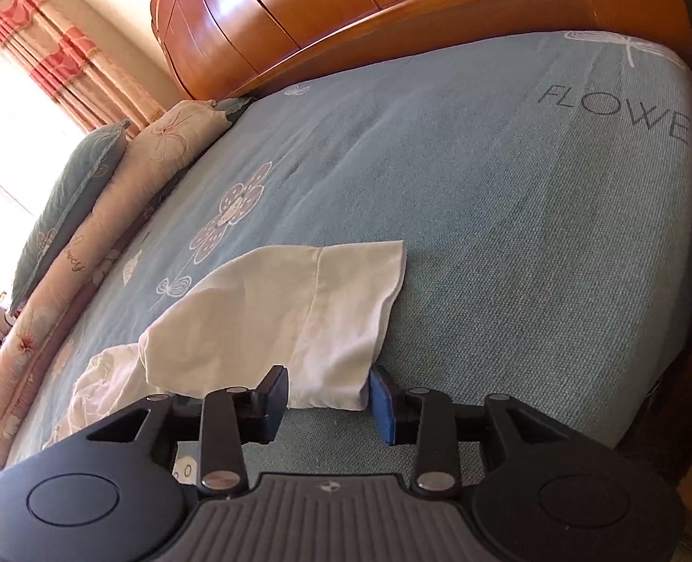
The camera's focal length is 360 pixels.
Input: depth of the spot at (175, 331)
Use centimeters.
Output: 17.5
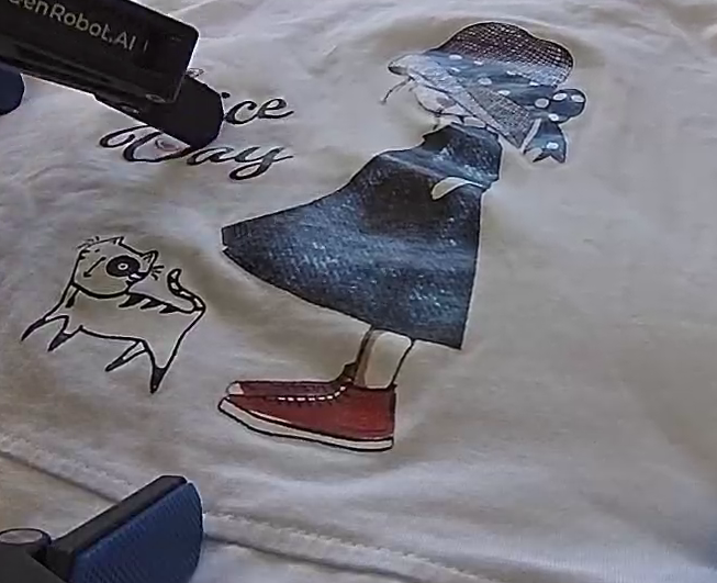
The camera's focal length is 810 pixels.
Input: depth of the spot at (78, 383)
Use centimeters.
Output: 18.5
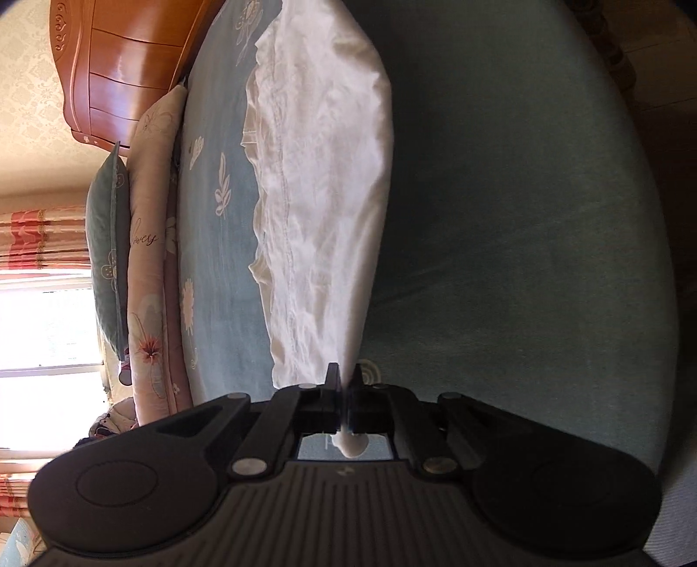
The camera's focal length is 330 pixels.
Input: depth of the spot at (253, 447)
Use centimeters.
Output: 6.4
